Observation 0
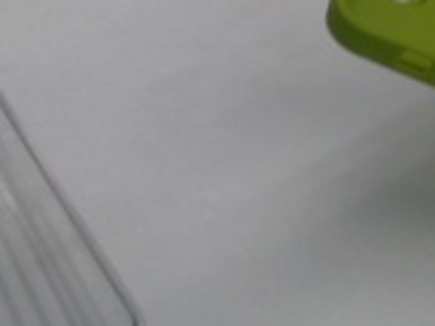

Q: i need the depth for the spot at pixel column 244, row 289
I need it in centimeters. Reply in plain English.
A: From where the picture was taken, the spot at pixel column 244, row 289 is about 27.2 cm away.
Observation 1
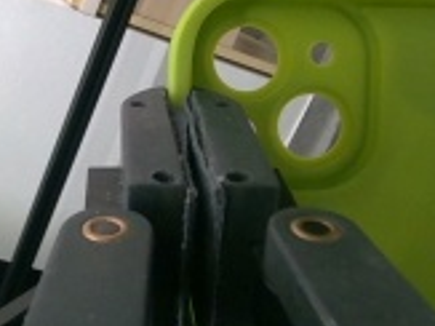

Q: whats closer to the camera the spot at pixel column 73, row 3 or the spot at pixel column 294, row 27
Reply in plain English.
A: When the spot at pixel column 73, row 3 and the spot at pixel column 294, row 27 are compared by distance to the camera, the closer is the spot at pixel column 294, row 27.
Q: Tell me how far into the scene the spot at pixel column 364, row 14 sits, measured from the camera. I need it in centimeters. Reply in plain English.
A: In this image, the depth of the spot at pixel column 364, row 14 is roughly 10.1 cm.
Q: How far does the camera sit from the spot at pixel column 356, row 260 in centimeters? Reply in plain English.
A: The depth of the spot at pixel column 356, row 260 is 6.8 cm.
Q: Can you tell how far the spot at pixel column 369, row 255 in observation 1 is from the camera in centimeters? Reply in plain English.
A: From the look of it, the spot at pixel column 369, row 255 in observation 1 is 6.9 cm from the camera.
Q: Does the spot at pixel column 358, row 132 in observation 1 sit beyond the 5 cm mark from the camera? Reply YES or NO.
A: YES
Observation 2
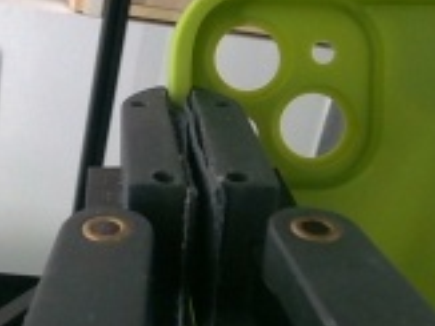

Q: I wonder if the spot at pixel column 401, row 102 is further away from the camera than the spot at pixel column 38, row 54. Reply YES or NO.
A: NO
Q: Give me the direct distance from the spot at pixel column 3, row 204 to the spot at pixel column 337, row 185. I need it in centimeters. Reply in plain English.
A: The straight-line distance between the spot at pixel column 3, row 204 and the spot at pixel column 337, row 185 is 134.9 cm.
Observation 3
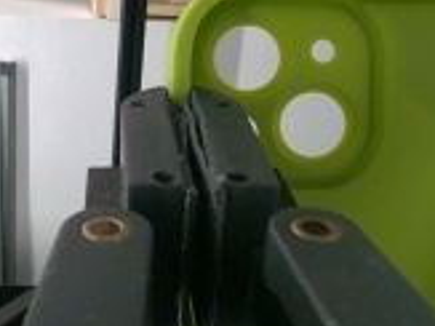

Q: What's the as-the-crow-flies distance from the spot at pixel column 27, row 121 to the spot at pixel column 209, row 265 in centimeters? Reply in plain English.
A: The direct distance between the spot at pixel column 27, row 121 and the spot at pixel column 209, row 265 works out to 124.6 cm.
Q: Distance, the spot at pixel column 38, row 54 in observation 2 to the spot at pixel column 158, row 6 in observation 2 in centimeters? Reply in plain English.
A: The actual distance between the spot at pixel column 38, row 54 in observation 2 and the spot at pixel column 158, row 6 in observation 2 is close to 30.0 cm.
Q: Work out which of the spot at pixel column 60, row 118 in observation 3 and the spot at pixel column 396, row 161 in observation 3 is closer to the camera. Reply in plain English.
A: Comparing how far the spot at pixel column 60, row 118 in observation 3 and the spot at pixel column 396, row 161 in observation 3 are from the camera, the nearer is the spot at pixel column 396, row 161 in observation 3.
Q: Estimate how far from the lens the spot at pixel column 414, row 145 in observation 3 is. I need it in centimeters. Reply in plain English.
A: In camera coordinates, the spot at pixel column 414, row 145 in observation 3 has a depth of 10.5 cm.
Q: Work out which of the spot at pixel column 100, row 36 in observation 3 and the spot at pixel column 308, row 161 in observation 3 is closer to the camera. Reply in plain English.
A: Of the spot at pixel column 100, row 36 in observation 3 and the spot at pixel column 308, row 161 in observation 3, the one in front from the camera's view is the spot at pixel column 308, row 161 in observation 3.
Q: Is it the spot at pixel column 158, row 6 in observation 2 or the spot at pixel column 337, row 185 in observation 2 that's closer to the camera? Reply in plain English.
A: Comparing the spot at pixel column 158, row 6 in observation 2 with the spot at pixel column 337, row 185 in observation 2, the nearer to the camera is the spot at pixel column 337, row 185 in observation 2.
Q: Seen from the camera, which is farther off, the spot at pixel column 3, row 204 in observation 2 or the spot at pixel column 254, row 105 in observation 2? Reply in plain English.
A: Looking at the spot at pixel column 3, row 204 in observation 2 and the spot at pixel column 254, row 105 in observation 2, the one further back is the spot at pixel column 3, row 204 in observation 2.
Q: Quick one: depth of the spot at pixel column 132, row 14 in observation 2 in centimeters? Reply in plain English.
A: The camera's distance to the spot at pixel column 132, row 14 in observation 2 comes out to 128.5 cm.
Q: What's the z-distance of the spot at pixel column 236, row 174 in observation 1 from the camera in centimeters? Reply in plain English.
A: The photo places the spot at pixel column 236, row 174 in observation 1 at a depth of 8.0 cm.
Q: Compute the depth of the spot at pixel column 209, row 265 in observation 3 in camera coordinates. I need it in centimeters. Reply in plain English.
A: Seen from the camera, the spot at pixel column 209, row 265 in observation 3 lies at a depth of 8.1 cm.
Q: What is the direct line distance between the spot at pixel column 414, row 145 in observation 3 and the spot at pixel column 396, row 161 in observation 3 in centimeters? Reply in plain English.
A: From the spot at pixel column 414, row 145 in observation 3 to the spot at pixel column 396, row 161 in observation 3 it is 0.4 cm.
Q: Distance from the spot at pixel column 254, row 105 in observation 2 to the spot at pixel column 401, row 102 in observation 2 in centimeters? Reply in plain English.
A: From the spot at pixel column 401, row 102 in observation 2 to the spot at pixel column 254, row 105 in observation 2 it is 2.4 cm.
